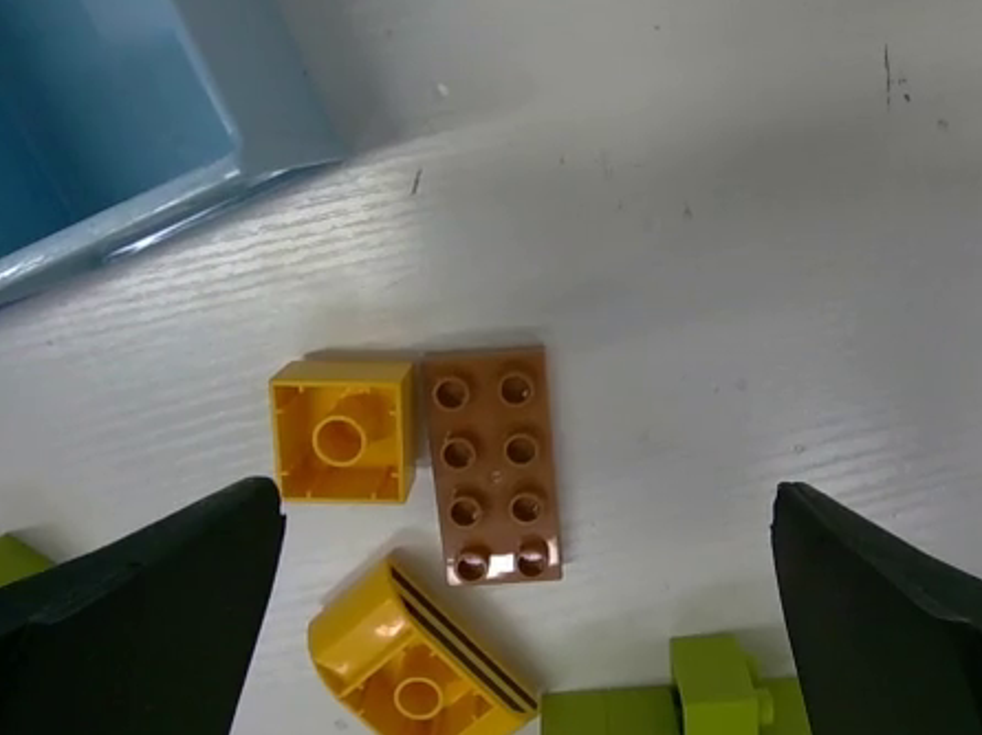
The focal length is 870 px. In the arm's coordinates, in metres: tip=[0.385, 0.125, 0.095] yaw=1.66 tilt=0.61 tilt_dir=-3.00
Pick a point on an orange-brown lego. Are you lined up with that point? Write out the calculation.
Orange-brown lego: pixel (485, 401)
Going straight down, the gripper lands at: (546, 393)
Offset right in the picture ~ -0.015 m
Offset up in the picture ~ -0.003 m
Picture right, in the arm's axes = (cos(yaw), sin(yaw)) = (cos(1.66), sin(1.66)) = (-0.089, 0.996)
Picture up, in the arm's axes = (-sin(yaw), cos(yaw)) = (-0.996, -0.089)
Move = offset right * picture right + offset up * picture up = -0.015 * (-0.089, 0.996) + (-0.003) * (-0.996, -0.089) = (0.004, -0.015) m
Goal = tip + move = (0.385, 0.125) + (0.004, -0.015) = (0.389, 0.110) m
Distance to move = sqrt(0.004**2 + (-0.015)**2) = 0.016 m
Lined up (within 0.02 m)? 0.016 < 0.02, so yes
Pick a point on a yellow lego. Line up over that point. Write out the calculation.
Yellow lego: pixel (397, 661)
Going straight down, the gripper lands at: (546, 393)
Offset right in the picture ~ -0.040 m
Offset up in the picture ~ -0.073 m
Picture right, in the arm's axes = (cos(yaw), sin(yaw)) = (cos(1.66), sin(1.66)) = (-0.089, 0.996)
Picture up, in the arm's axes = (-sin(yaw), cos(yaw)) = (-0.996, -0.089)
Move = offset right * picture right + offset up * picture up = -0.040 * (-0.089, 0.996) + (-0.073) * (-0.996, -0.089) = (0.076, -0.033) m
Goal = tip + move = (0.385, 0.125) + (0.076, -0.033) = (0.461, 0.092) m
Distance to move = sqrt(0.076**2 + (-0.033)**2) = 0.083 m
Already lined up (within 0.02 m)? 0.083 >= 0.02, so no
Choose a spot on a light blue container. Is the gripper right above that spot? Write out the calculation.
Light blue container: pixel (69, 75)
Going straight down, the gripper lands at: (546, 393)
Offset right in the picture ~ -0.114 m
Offset up in the picture ~ 0.076 m
Picture right, in the arm's axes = (cos(yaw), sin(yaw)) = (cos(1.66), sin(1.66)) = (-0.089, 0.996)
Picture up, in the arm's axes = (-sin(yaw), cos(yaw)) = (-0.996, -0.089)
Move = offset right * picture right + offset up * picture up = -0.114 * (-0.089, 0.996) + 0.076 * (-0.996, -0.089) = (-0.066, -0.120) m
Goal = tip + move = (0.385, 0.125) + (-0.066, -0.120) = (0.319, 0.005) m
Distance to move = sqrt((-0.066)**2 + (-0.120)**2) = 0.137 m
Lined up (within 0.02 m)? 0.137 >= 0.02, so no
